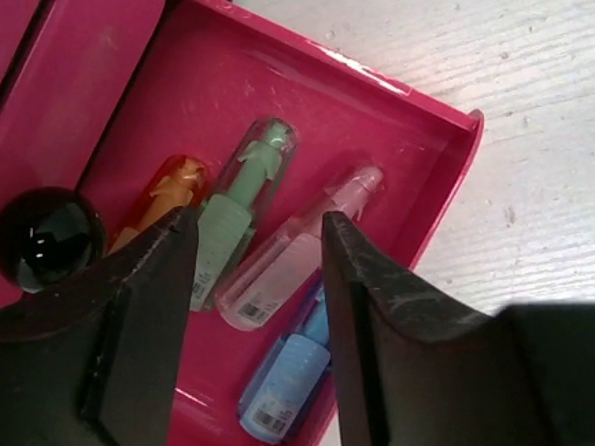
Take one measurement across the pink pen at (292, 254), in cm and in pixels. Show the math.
Real size: about 8.7 cm
Edge pixels: (226, 320), (378, 169)
Apparent size = sqrt((378 - 226)^2 + (320 - 169)^2) = 214 px
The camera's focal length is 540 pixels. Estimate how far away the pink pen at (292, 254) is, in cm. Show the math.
Distance from the camera = focal length * real size / apparent size = 540 * 8.7 / 214 = 22.0 cm
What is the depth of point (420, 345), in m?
0.047
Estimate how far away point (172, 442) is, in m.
0.214
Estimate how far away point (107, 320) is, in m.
0.077
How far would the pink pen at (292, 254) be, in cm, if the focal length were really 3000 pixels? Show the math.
Distance from the camera = focal length * real size / apparent size = 3000 * 8.7 / 214 = 122.0 cm
